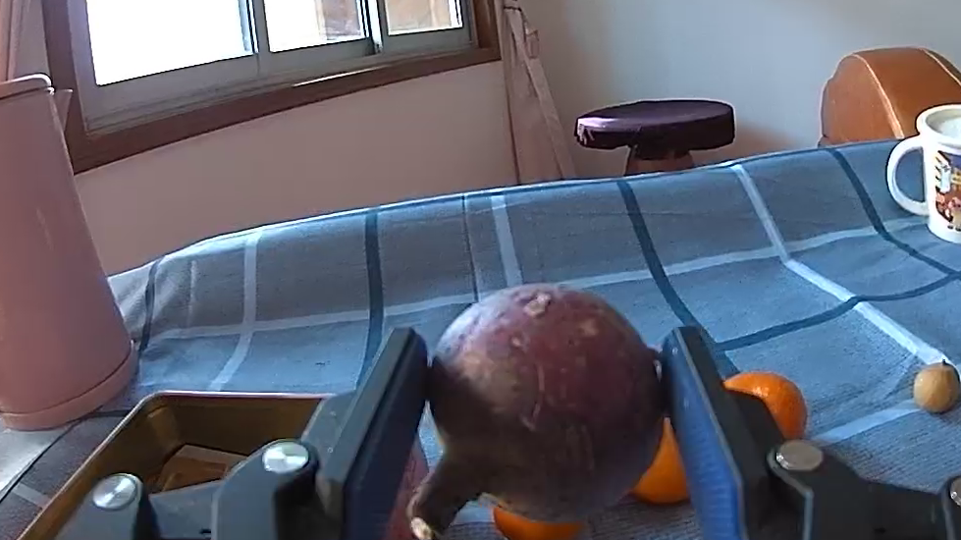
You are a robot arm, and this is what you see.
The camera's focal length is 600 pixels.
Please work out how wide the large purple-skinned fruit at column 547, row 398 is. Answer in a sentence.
It's about 4.4 cm across.

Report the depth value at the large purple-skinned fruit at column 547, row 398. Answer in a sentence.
The depth is 10.2 cm.

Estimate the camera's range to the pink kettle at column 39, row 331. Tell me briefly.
28.7 cm or so.

